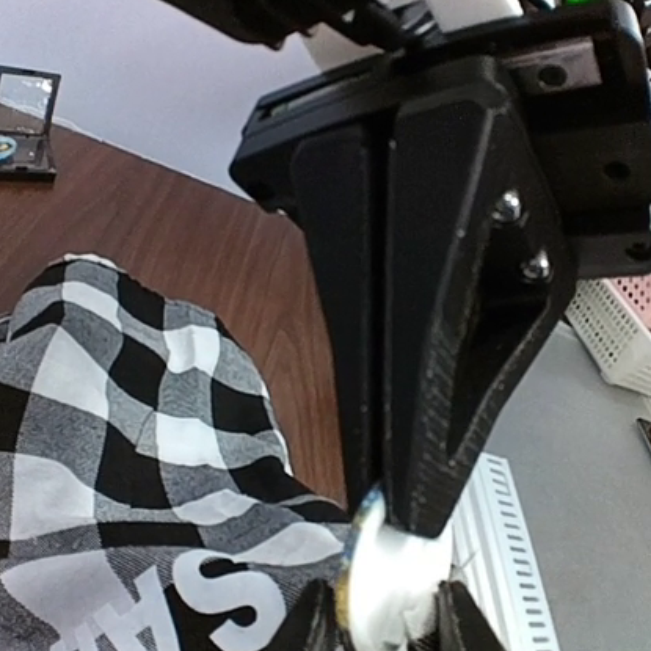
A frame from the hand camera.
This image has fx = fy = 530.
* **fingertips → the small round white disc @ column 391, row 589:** 0.9 cm
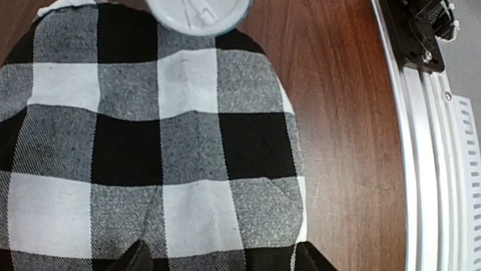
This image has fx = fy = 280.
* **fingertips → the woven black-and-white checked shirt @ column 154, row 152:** 7.7 cm
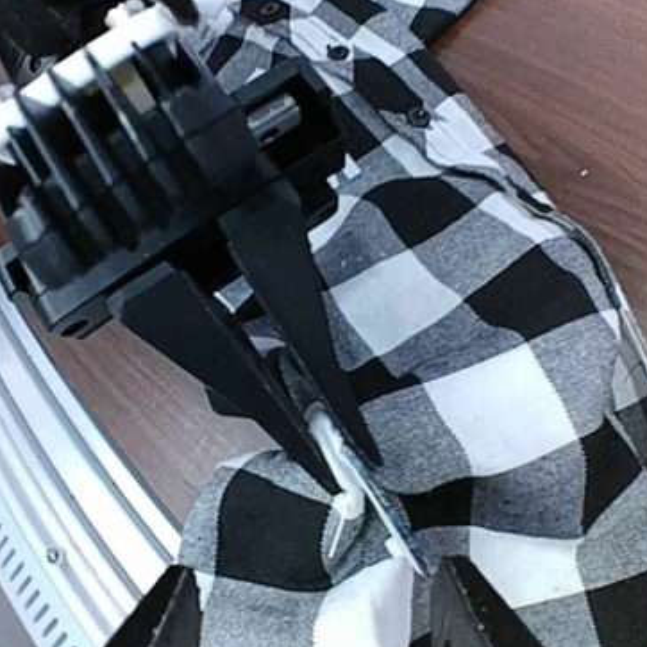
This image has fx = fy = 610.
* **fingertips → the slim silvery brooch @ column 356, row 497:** 6.4 cm
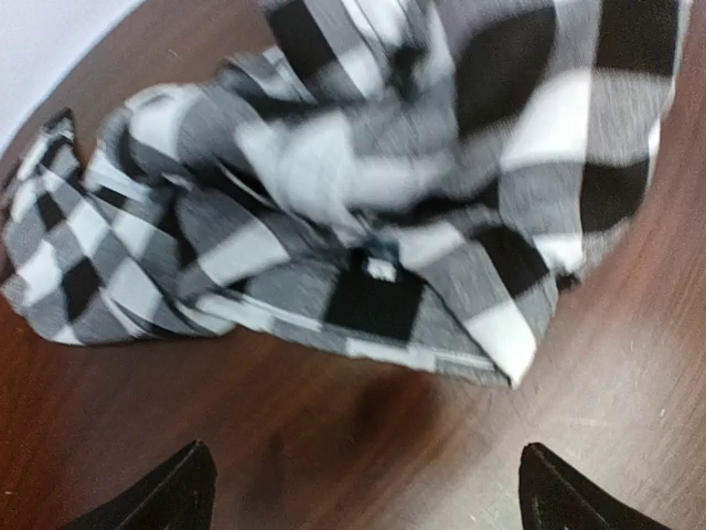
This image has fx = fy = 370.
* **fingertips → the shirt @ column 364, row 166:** 9.1 cm
